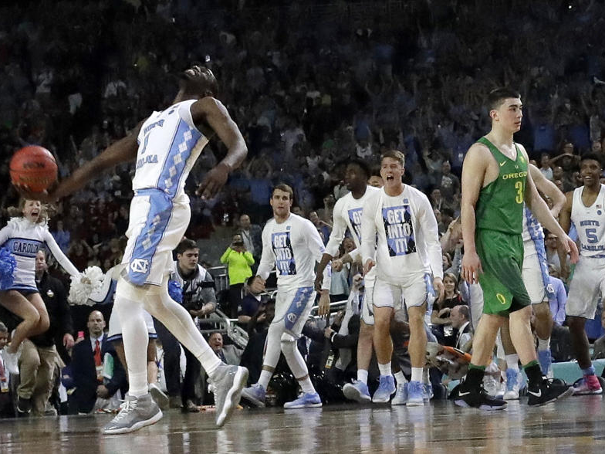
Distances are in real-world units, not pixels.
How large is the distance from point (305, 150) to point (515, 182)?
14.4 metres

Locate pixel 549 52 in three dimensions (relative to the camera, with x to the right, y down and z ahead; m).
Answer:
(5.05, -3.57, 23.34)

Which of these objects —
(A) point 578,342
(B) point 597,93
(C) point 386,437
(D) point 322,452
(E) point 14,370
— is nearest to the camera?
(D) point 322,452

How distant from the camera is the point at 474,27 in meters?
24.8

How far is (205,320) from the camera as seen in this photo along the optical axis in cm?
1445

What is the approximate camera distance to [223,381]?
692 cm

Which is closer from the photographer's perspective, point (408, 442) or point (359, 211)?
point (408, 442)

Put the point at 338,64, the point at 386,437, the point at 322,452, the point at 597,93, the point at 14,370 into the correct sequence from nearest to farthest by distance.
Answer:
the point at 322,452
the point at 386,437
the point at 14,370
the point at 597,93
the point at 338,64

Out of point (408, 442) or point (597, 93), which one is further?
point (597, 93)

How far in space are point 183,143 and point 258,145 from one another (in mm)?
16126

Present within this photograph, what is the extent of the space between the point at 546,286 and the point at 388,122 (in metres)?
12.5

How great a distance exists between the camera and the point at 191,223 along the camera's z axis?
823 inches

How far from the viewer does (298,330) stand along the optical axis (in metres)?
11.8

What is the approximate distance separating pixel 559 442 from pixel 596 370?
8223mm

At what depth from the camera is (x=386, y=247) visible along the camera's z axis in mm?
10789

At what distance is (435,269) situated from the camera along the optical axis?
10.3 meters

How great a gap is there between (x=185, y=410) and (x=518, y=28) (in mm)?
15148

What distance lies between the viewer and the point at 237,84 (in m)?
25.0

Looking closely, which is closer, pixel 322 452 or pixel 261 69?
pixel 322 452

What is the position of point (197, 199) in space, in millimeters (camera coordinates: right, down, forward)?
(-1962, -510, 21364)

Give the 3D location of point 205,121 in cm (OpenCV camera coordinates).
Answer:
(-60, -66, 714)

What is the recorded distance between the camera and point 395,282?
34.9 feet

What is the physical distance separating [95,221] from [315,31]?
794 cm
